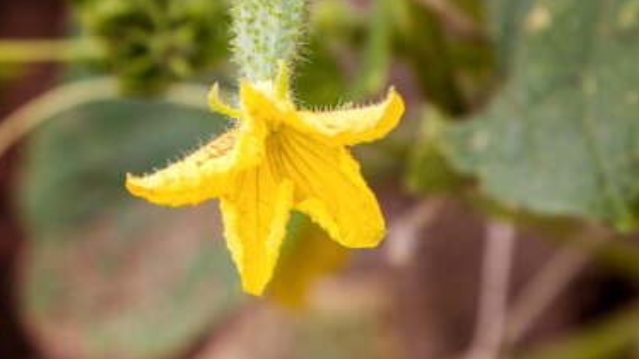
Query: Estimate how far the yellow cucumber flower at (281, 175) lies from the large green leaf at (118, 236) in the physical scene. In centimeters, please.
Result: approx. 20.7 cm
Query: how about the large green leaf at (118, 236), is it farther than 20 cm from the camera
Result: yes
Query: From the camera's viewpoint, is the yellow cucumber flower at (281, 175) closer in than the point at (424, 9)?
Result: yes
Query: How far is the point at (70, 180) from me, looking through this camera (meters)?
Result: approx. 0.486 m
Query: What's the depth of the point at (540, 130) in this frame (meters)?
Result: approx. 0.363 m
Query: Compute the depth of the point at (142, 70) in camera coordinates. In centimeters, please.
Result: approx. 38.9 cm
